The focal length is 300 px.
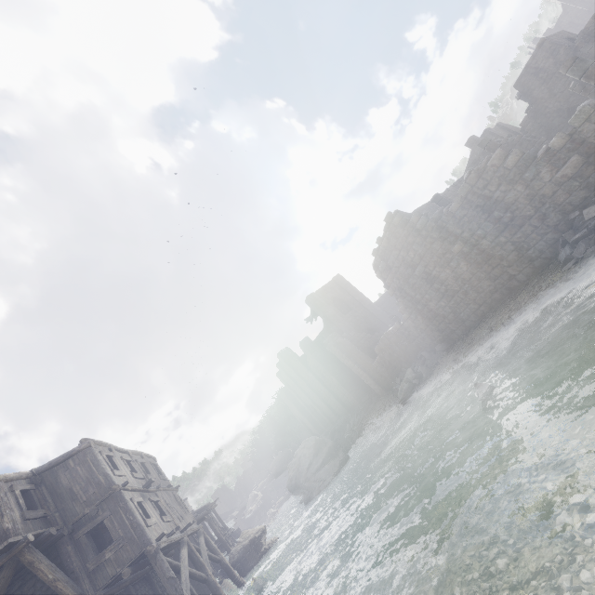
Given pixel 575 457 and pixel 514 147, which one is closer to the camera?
pixel 575 457

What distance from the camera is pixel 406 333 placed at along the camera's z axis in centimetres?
2030

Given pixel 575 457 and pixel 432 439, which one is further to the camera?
pixel 432 439

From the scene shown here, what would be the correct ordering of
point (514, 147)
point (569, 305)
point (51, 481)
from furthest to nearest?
point (514, 147) > point (51, 481) > point (569, 305)

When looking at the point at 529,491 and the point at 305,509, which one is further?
the point at 305,509

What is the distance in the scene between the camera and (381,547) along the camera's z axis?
26.2 ft

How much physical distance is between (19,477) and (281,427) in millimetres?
61847

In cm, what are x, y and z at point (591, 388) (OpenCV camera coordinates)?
(578, 178, 585)

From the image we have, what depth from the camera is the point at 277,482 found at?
7062 cm

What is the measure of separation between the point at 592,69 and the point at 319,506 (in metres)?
25.2

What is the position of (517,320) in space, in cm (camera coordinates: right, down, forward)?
(866, 90, 1171)

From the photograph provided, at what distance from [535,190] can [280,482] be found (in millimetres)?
73021

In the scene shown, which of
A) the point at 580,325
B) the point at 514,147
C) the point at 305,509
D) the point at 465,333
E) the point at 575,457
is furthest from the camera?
the point at 514,147

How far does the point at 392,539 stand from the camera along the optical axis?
7883 millimetres

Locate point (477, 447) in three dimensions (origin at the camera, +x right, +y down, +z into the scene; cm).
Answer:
(481, 402, 796)

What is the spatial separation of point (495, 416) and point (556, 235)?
25.3 ft

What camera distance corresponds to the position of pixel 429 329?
1856 centimetres

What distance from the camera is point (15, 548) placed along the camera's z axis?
9812 mm

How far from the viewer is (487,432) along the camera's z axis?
8.10 m

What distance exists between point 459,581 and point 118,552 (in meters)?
13.1

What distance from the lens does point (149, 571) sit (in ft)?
48.8

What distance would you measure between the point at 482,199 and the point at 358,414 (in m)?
24.3

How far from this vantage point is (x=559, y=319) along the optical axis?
353 inches
